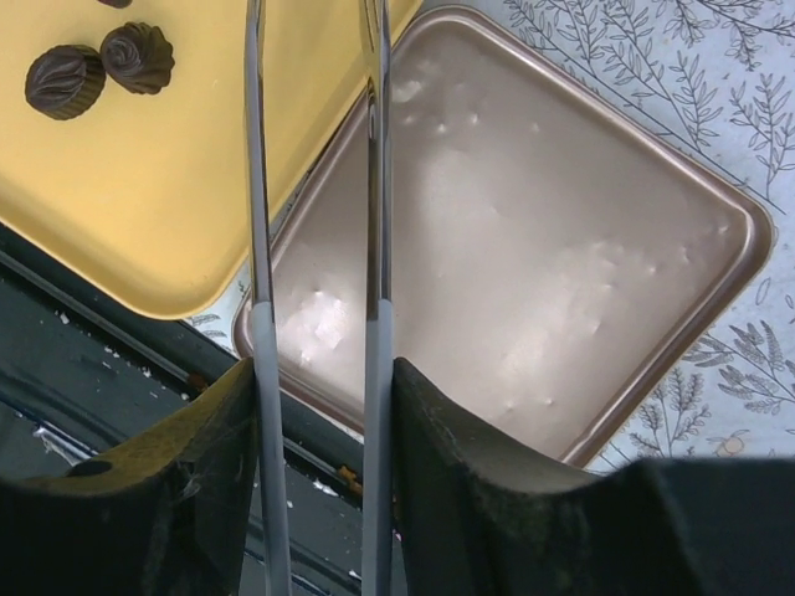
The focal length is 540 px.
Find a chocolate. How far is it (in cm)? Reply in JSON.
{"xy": [67, 73], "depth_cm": 22.3}
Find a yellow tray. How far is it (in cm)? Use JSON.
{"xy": [114, 185], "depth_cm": 24.9}
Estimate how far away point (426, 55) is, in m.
0.226
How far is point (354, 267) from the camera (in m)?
0.254
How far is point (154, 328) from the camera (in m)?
0.275
